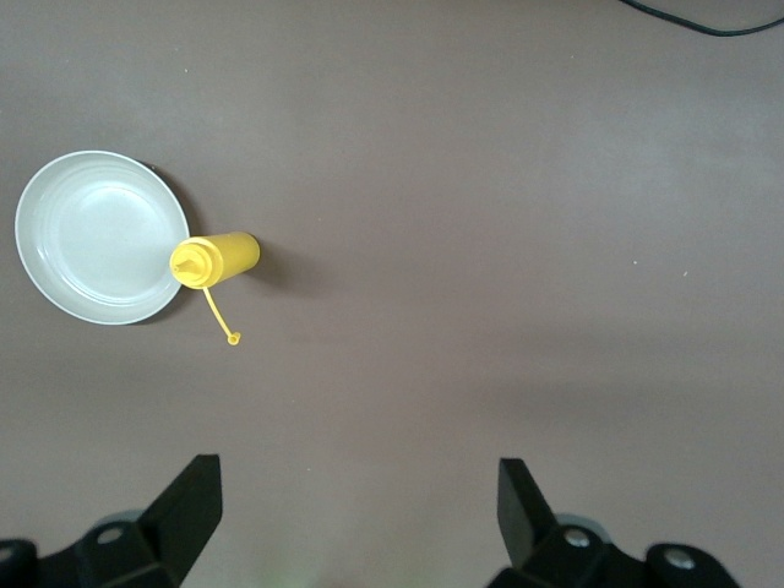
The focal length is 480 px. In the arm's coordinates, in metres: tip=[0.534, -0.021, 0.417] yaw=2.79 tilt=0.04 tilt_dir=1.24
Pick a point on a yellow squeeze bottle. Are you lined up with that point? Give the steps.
Yellow squeeze bottle: pixel (202, 262)
Where the gripper would land: (382, 291)
Offset right in the image: about -0.156 m
Offset up in the image: about 0.049 m
Image right, in the arm's axes = (cos(yaw), sin(yaw)) = (cos(2.79), sin(2.79)) = (-0.939, 0.344)
Image up, in the arm's axes = (-sin(yaw), cos(yaw)) = (-0.344, -0.939)
Move = offset right * image right + offset up * image up = -0.156 * (-0.939, 0.344) + 0.049 * (-0.344, -0.939) = (0.130, -0.100) m
Target = tip + move = (0.534, -0.021) + (0.130, -0.100) = (0.664, -0.121) m
Distance to move = sqrt(0.130^2 + (-0.100)^2) = 0.164 m
Lined up (within 0.02 m)? 0.164 >= 0.02, so no
